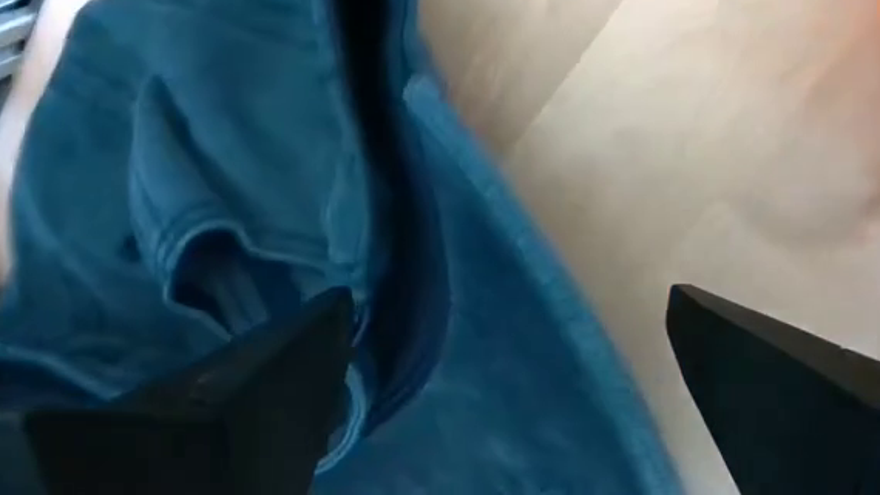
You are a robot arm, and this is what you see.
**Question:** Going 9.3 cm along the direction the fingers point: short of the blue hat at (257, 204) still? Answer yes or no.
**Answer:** no

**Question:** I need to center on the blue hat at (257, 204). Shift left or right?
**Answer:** left

